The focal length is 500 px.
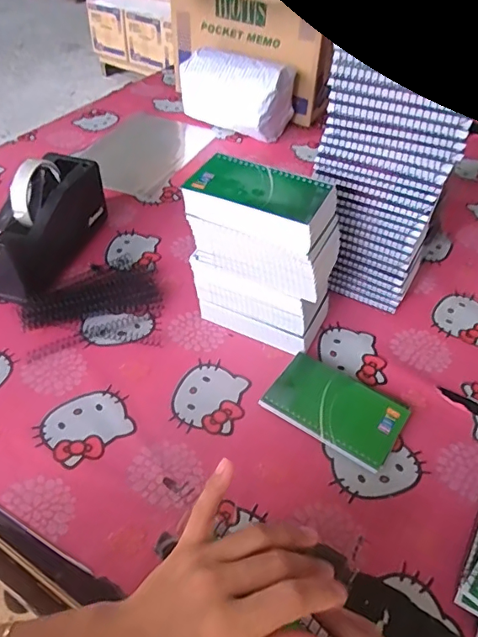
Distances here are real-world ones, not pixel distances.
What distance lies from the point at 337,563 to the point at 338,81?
0.429 metres

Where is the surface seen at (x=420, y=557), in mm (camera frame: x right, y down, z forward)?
(152, 200, 419)

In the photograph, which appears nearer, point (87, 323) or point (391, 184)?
point (391, 184)

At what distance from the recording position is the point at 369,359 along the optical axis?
56.6cm

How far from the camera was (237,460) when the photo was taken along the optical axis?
1.548 feet

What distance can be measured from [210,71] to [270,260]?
1.803 feet

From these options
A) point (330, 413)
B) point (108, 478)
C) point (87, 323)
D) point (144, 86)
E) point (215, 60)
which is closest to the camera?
point (108, 478)

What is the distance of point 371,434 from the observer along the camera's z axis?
0.487 metres

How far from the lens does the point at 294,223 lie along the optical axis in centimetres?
45.0

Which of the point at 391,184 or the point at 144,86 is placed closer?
the point at 391,184

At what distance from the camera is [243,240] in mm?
493

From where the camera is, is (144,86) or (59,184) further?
(144,86)

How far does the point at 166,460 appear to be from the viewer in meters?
0.467

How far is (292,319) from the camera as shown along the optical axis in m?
0.538

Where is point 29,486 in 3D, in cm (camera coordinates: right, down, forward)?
(-18.6, 14.9, 44.3)

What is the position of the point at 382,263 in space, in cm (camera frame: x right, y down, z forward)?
(16.3, -6.3, 56.8)

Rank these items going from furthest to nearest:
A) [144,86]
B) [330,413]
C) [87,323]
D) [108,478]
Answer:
[144,86] → [87,323] → [330,413] → [108,478]

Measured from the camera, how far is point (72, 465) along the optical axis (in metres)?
0.461

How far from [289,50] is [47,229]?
579 millimetres

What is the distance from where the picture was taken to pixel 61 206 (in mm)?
616

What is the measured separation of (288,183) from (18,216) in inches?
12.78

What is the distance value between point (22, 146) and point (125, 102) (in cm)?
27.0

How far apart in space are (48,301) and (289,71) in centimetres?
60.1
